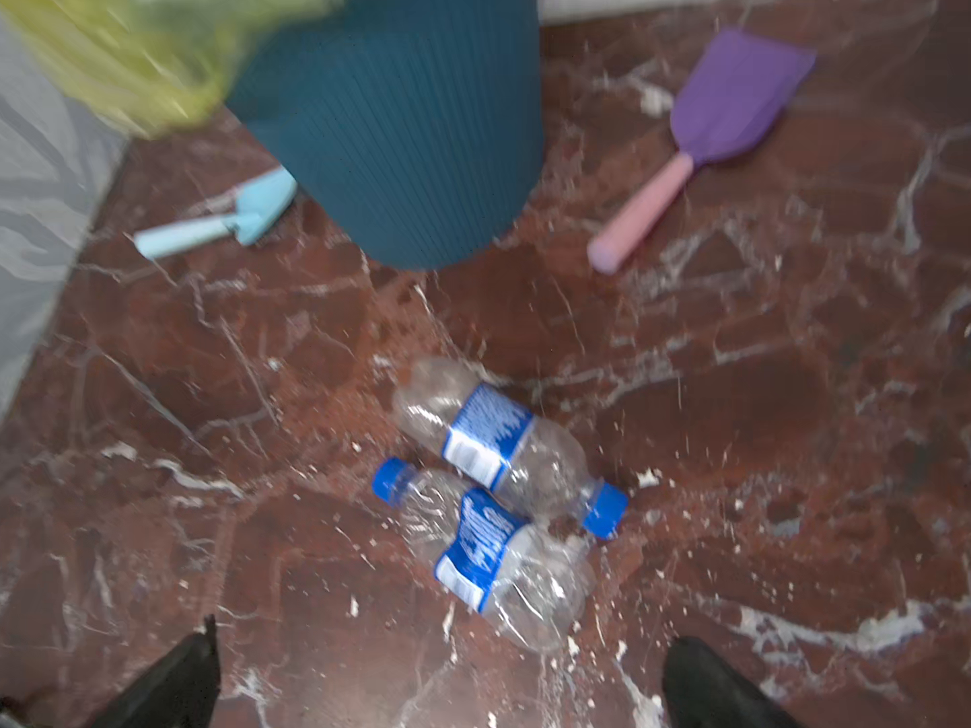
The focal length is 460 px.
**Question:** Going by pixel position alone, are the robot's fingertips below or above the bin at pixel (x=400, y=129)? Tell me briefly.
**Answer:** In the picture, the robot's fingertips are below the bin at pixel (x=400, y=129).

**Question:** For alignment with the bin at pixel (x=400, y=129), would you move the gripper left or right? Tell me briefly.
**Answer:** The bin at pixel (x=400, y=129) lies to the gripper's left.

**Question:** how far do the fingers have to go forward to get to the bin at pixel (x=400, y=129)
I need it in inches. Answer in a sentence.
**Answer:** Depth-wise, along the approach, the bin at pixel (x=400, y=129) lies in front of the fingers by 9.4 inches.

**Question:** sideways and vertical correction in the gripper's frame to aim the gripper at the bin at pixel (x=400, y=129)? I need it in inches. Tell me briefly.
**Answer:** Shift 0.6 inches left and 3.9 inches up.

